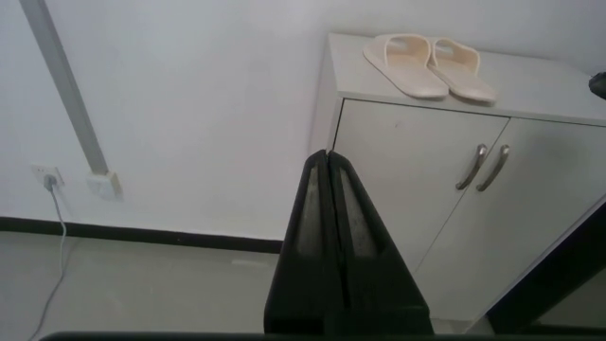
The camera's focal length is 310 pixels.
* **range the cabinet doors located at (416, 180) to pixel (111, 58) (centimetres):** 73
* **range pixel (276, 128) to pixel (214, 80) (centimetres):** 20
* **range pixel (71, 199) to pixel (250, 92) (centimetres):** 72
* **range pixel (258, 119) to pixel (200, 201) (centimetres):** 37
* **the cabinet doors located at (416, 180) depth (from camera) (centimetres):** 55
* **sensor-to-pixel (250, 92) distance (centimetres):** 77
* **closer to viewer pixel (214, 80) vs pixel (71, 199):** pixel (214, 80)
